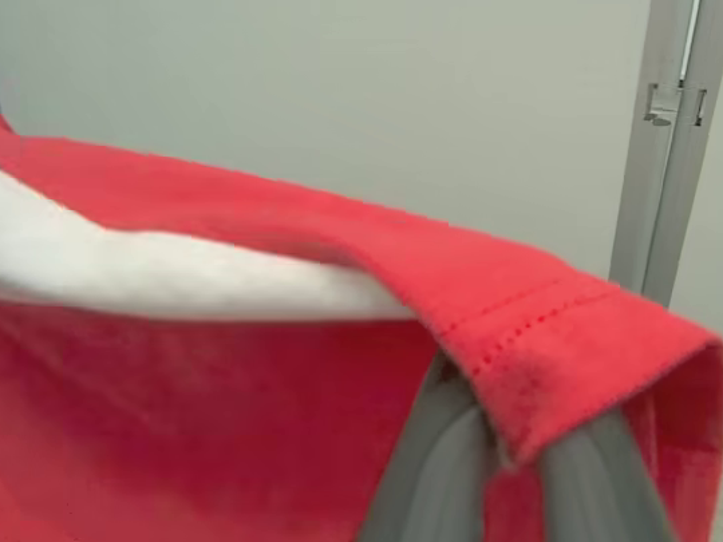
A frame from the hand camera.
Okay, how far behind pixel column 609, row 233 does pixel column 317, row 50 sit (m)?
0.093 m
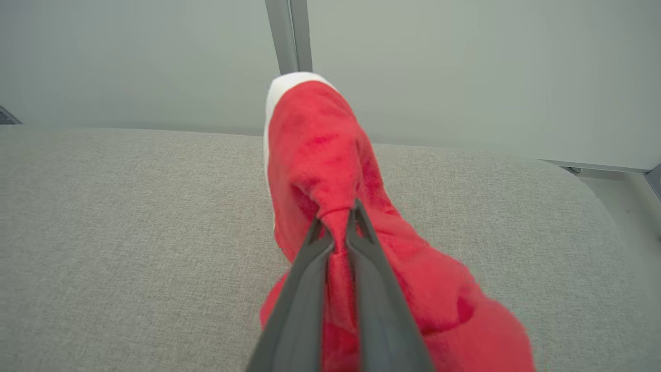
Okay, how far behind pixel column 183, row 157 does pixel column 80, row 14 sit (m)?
0.152 m
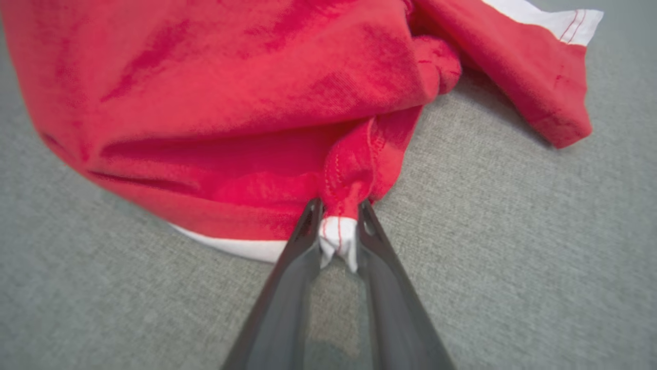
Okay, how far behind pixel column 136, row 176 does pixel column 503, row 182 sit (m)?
0.020 m
